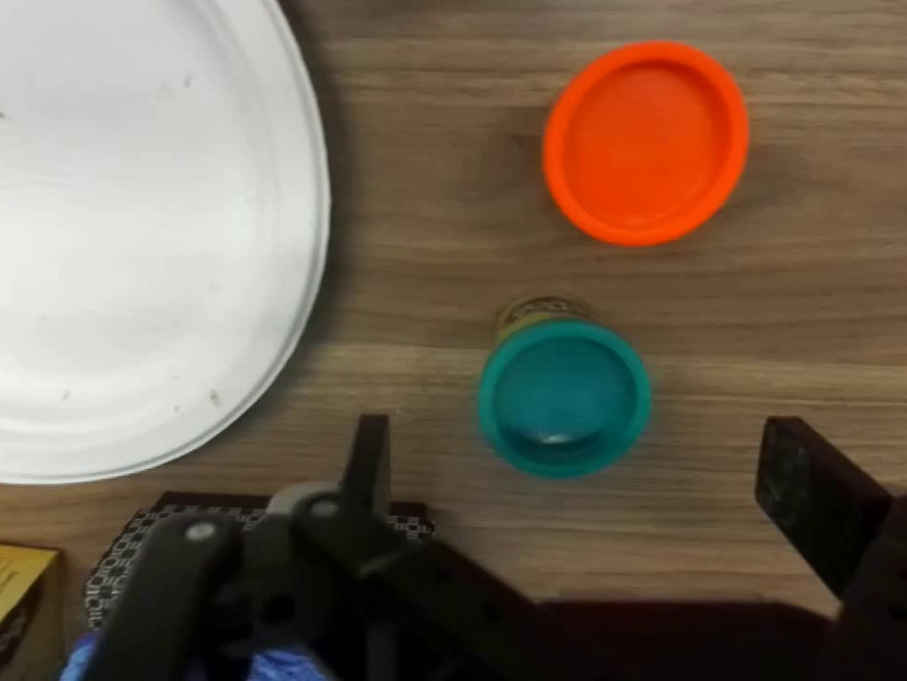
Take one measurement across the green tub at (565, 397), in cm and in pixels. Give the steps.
Physical size ~ 5.1 cm
Edge pixels: (535, 475), (593, 321)
Apparent size = sqrt((593 - 535)**2 + (475 - 321)**2) = 165 px
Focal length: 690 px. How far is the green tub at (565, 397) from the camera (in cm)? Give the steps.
Distance = focal length * physical size / apparent size = 690 * 5.1 / 165 = 21.3 cm
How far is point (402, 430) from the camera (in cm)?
27.1
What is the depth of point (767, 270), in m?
0.243
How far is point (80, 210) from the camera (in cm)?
24.1
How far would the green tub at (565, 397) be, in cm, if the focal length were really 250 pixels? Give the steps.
Distance = focal length * physical size / apparent size = 250 * 5.1 / 165 = 7.7 cm
